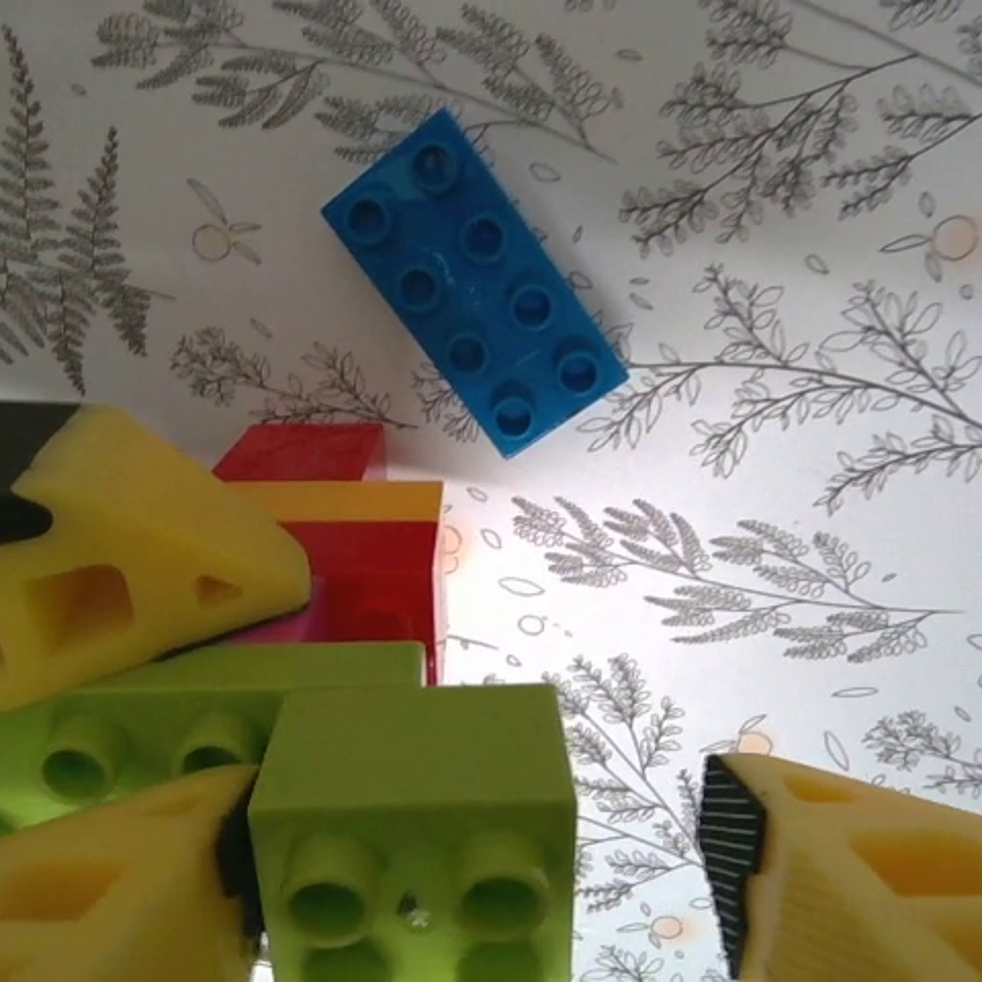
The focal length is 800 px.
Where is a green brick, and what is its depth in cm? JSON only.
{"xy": [414, 819], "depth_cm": 7.4}
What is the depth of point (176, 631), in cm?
9.7
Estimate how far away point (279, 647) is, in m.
0.101
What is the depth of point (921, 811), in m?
0.074
